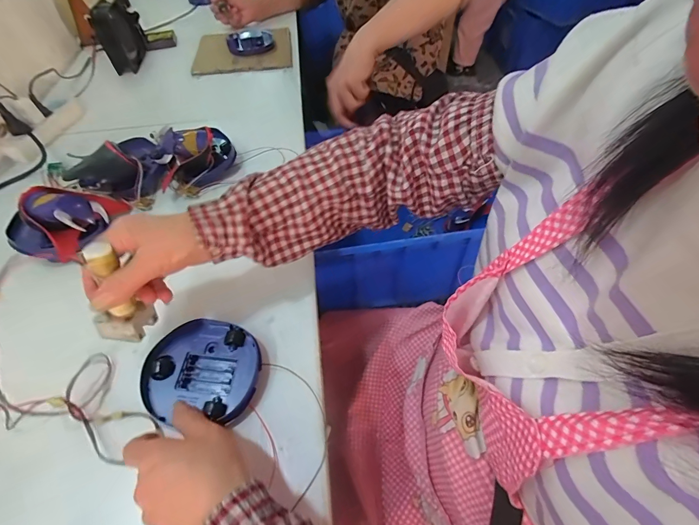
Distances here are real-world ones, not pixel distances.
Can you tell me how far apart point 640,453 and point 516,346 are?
105mm

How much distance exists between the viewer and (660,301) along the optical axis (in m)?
0.161

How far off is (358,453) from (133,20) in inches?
39.87

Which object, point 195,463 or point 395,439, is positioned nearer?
point 195,463

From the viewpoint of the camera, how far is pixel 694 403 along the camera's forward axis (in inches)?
5.51

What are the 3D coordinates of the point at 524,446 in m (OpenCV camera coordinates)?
(0.109, 0.115, 0.216)

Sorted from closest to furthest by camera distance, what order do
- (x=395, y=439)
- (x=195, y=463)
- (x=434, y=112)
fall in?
(x=195, y=463) < (x=434, y=112) < (x=395, y=439)

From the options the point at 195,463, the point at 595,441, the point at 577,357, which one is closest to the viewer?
the point at 595,441

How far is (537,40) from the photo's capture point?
1.770 m

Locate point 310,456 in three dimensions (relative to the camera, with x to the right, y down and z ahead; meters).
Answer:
(-0.036, 0.179, 0.321)

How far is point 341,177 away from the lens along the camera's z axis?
0.345 m

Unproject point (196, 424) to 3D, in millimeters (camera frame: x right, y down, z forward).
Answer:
(-123, 131, 281)

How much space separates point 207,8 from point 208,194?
765 mm

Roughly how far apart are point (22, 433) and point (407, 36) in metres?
0.735

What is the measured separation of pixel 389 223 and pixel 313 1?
0.951 meters

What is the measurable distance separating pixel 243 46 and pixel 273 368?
782mm

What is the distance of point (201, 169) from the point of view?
532 mm

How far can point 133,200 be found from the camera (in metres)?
0.518

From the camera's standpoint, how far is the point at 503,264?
0.272 metres

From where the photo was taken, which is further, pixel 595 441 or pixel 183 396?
pixel 183 396

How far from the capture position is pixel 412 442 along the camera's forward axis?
1.471 ft

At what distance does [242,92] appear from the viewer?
800 mm

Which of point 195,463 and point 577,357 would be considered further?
point 195,463
